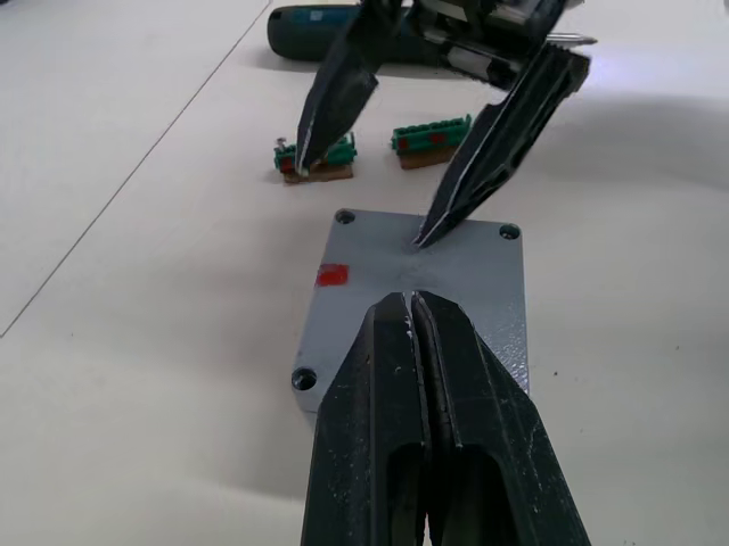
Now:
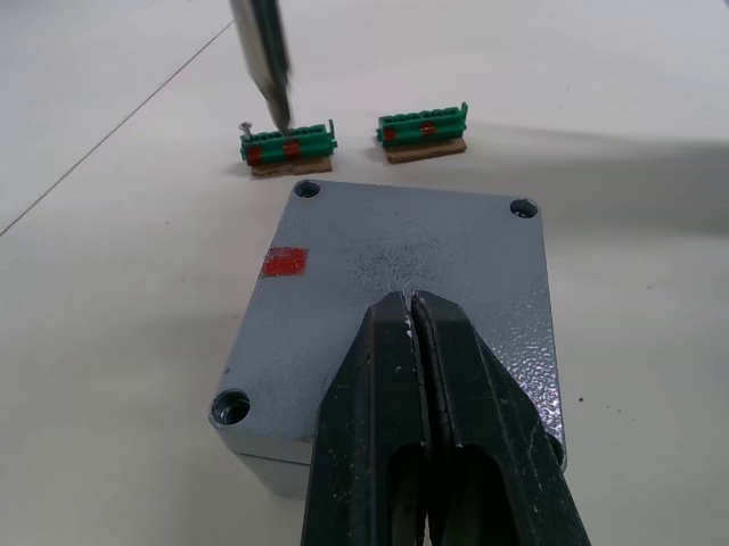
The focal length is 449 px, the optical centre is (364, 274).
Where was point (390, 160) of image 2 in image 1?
[403, 167]
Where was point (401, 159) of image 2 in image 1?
[413, 166]
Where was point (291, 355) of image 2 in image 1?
[328, 346]
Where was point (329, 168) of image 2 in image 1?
[351, 175]
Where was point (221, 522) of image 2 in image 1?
[278, 460]
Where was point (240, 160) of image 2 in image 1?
[274, 169]
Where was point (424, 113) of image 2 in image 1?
[433, 124]
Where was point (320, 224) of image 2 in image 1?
[346, 244]
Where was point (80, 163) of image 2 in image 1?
[139, 171]
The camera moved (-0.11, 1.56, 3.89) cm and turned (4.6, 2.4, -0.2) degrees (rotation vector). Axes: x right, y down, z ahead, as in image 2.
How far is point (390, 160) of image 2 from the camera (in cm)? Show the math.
In image 1: (403, 167)
Lens distortion: small
With the camera's turn undone = (403, 167) rotated by (-4.6, -2.4, 0.2) degrees = (384, 205)
Parallax in y = 205 - 160 = 45 px
Pixels from centre = 205 - 274 = -69 px
Depth = (focal length × move down - pixels from centre × move ahead) / parallax = (449 × 1.56 - (-69) × 3.89) / 45 = (700.44 - (-268.41)) / 45 = 968.85 / 45 = 21.5 cm
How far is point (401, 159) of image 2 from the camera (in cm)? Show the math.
In image 1: (413, 166)
Lens distortion: small
With the camera's turn undone = (413, 166) rotated by (-4.6, -2.4, 0.2) degrees = (394, 204)
Parallax in y = 204 - 159 = 45 px
Pixels from centre = 204 - 274 = -70 px
Depth = (focal length × move down - pixels from centre × move ahead) / parallax = (449 × 1.56 - (-70) × 3.89) / 45 = (700.44 - (-272.3)) / 45 = 972.74 / 45 = 21.6 cm
